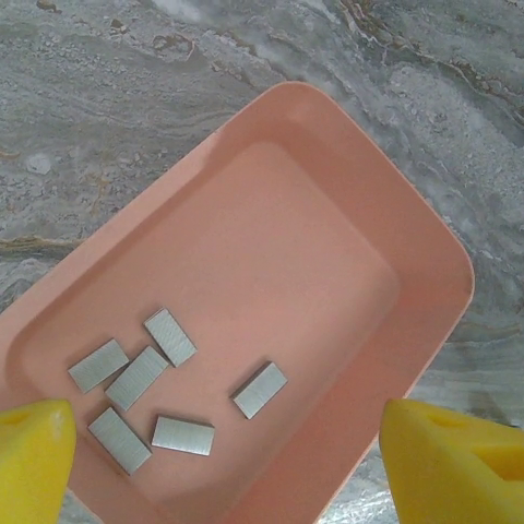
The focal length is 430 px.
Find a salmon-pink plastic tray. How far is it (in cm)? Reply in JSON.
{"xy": [285, 242], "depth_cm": 21.9}
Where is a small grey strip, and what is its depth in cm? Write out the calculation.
Position in the image: (110, 430)
Edges: (99, 417), (141, 464)
Size in the image = sqrt((141 - 99)**2 + (464 - 417)**2) = 63 px
Real size ~ 2.7 cm
Distance = focal length * real size / size in the image = 430 * 2.7 / 63 = 18.4 cm
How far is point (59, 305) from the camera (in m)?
0.184
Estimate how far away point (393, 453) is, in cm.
8.6
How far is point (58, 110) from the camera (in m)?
0.202
